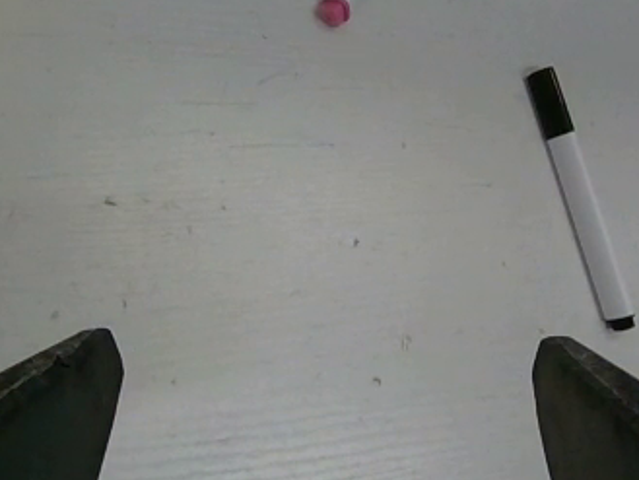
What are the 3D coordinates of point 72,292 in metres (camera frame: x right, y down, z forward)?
(-0.085, 0.018, 0.267)

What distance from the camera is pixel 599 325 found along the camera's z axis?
34.2 cm

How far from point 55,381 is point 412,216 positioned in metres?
0.211

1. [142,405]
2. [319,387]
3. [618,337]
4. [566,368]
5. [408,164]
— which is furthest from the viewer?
[618,337]

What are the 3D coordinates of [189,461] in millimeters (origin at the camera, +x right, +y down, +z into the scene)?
(-47, 80, 274)

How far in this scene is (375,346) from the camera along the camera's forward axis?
0.995ft

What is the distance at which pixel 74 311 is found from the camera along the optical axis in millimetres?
266

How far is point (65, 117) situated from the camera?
0.891 ft

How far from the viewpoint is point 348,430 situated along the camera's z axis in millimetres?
296

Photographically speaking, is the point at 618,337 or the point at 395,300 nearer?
the point at 395,300

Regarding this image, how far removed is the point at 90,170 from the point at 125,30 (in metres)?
0.053

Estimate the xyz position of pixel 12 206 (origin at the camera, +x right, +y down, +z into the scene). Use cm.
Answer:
(-10.4, -1.1, 26.3)

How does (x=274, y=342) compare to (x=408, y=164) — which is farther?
(x=408, y=164)

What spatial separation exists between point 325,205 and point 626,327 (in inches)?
5.91

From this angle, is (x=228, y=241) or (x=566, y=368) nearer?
(x=566, y=368)

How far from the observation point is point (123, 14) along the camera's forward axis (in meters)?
0.282

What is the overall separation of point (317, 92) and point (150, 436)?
0.476 feet

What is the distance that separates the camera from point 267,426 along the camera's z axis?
0.285m

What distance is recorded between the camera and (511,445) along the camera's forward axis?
321 millimetres

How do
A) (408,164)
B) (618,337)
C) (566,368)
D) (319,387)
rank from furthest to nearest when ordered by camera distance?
(618,337) > (408,164) > (319,387) > (566,368)

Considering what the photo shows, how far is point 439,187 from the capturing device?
32.0 cm

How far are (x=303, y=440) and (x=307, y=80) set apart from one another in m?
0.140

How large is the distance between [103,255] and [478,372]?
0.159 metres
